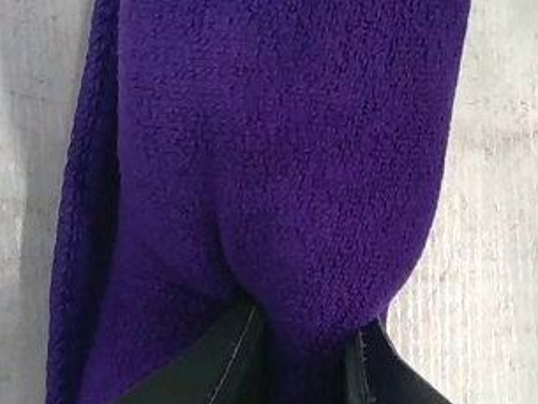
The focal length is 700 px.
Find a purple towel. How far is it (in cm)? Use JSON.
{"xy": [283, 13], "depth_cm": 11.3}
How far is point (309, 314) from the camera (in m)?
0.12
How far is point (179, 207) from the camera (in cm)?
12.4
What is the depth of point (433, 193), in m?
0.13
